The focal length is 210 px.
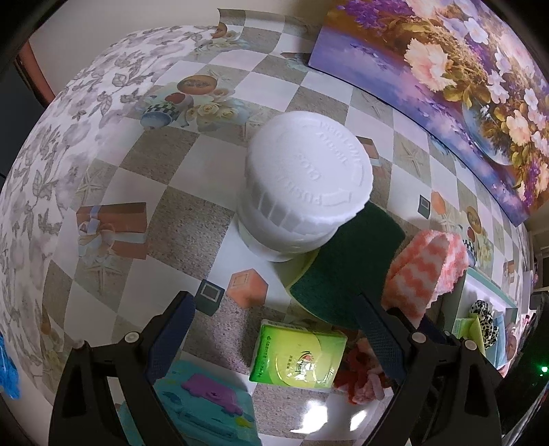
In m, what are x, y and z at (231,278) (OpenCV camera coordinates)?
(-0.033, 0.033, 0.157)

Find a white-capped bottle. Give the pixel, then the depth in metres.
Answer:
(305,185), 0.069 metres

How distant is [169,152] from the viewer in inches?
6.78

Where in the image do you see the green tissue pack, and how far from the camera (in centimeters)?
(299,353), 12.8 centimeters

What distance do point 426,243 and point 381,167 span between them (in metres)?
0.098

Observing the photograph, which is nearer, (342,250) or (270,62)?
(342,250)

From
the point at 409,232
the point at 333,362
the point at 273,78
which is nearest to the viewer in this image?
the point at 333,362

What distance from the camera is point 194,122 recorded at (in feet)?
0.598

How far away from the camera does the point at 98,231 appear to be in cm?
14.7

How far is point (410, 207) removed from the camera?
194 millimetres

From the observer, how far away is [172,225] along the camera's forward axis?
0.159m

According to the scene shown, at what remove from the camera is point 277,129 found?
0.236ft

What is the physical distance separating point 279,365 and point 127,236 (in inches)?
6.30

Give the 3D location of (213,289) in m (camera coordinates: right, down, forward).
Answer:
(-0.046, 0.041, 0.153)

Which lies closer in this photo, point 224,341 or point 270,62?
point 224,341

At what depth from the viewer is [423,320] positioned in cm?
14.3

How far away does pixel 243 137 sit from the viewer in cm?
18.5

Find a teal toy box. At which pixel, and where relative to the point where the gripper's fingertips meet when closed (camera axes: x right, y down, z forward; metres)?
(202, 405), offset (-0.039, 0.061, -0.046)

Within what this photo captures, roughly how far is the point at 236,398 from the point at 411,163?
11.74 inches

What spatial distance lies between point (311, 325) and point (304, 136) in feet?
0.455
